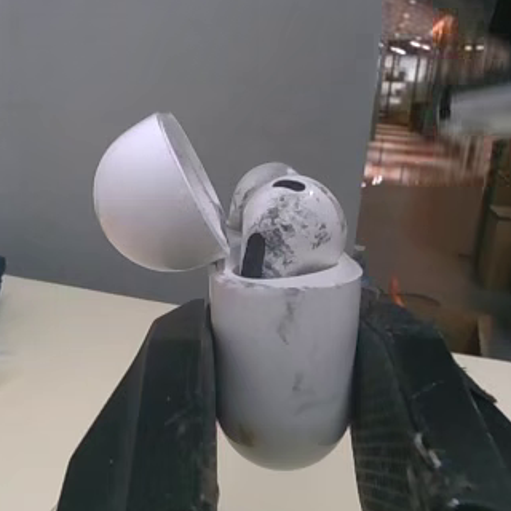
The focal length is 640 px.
Tell me the distance from the viewpoint to the earbud at <294, 216>. A rough figure will do. -> Depth: 0.08 m.
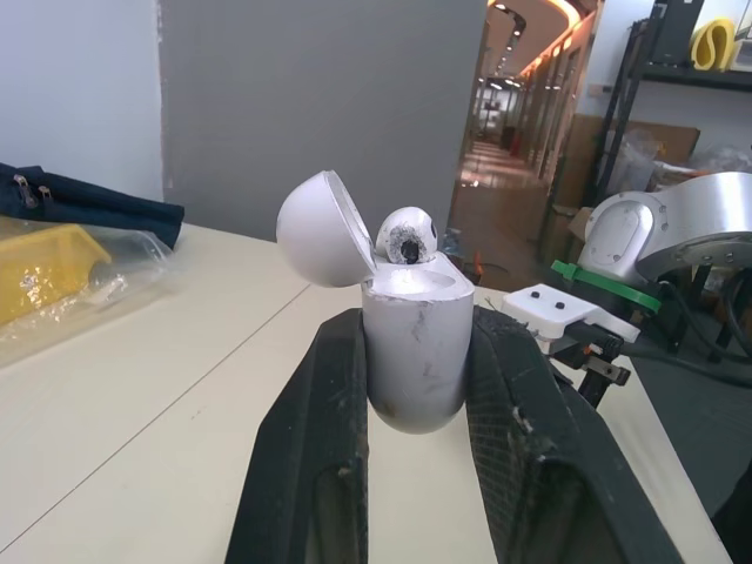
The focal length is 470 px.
Tell me the distance from the viewpoint to the earbud. A rough figure will do. -> Depth: 0.09 m.
